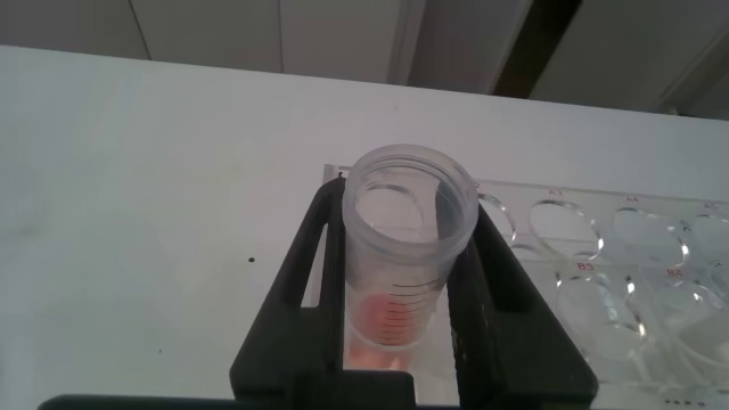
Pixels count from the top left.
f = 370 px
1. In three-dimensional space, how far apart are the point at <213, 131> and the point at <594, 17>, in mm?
approx. 1287 millimetres
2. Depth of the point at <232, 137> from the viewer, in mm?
approx. 241 millimetres
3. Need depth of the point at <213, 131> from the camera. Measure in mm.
approx. 241 millimetres
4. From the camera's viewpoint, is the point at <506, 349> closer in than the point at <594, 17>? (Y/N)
Y
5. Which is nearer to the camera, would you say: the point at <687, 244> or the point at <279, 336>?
the point at <279, 336>
